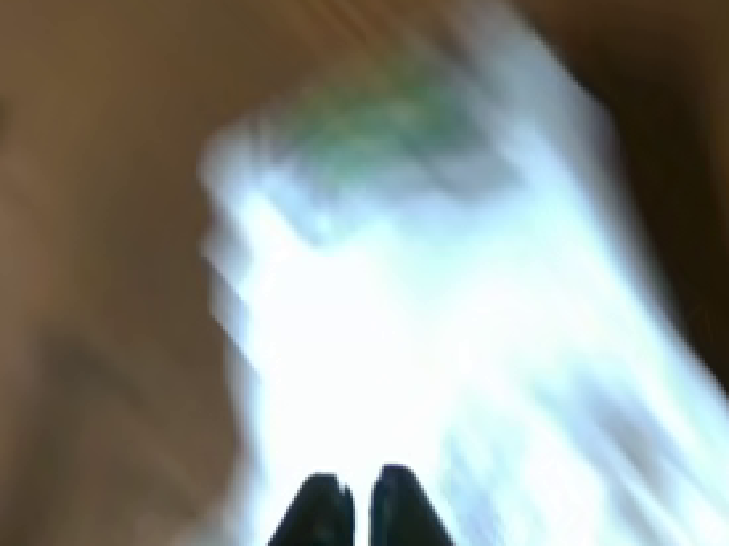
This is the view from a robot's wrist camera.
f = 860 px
**What's the camera's distance to point (27, 178)? In metres, please. Roughly is fine. Just the number.**
0.53

**Point (258, 496) closer than 0.5 m to the lens? Return a boolean.**
true

**Please report the distance between the lens and point (1, 22). In metres, please. Roughly is fine. Just the number.**
0.60

**How far apart, point to point, are point (510, 504) and point (258, 496)? In metres, please. Roughly is fine. Just the number.**
0.13

**Tell me how far into the scene point (510, 504) sits, measured from the camera. In metres, please. Roughly is fine. Just the number.**
0.30

